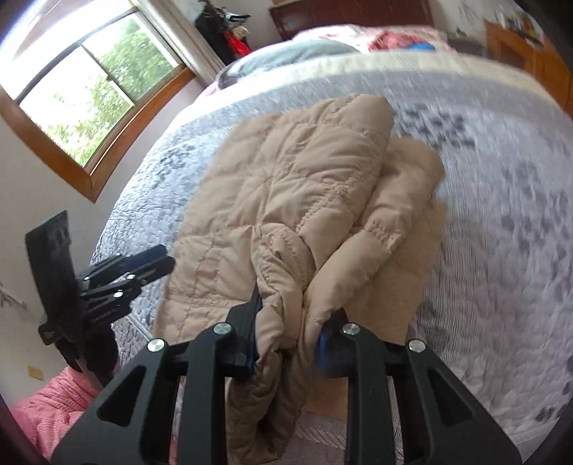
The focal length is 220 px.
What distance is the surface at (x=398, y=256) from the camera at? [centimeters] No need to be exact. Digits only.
16
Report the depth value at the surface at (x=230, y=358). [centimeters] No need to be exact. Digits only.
7
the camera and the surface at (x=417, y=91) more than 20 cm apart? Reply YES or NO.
YES
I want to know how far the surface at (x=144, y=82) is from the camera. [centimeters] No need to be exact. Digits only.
124
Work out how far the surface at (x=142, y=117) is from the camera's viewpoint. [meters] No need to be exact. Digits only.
1.23
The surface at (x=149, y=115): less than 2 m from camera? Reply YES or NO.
YES
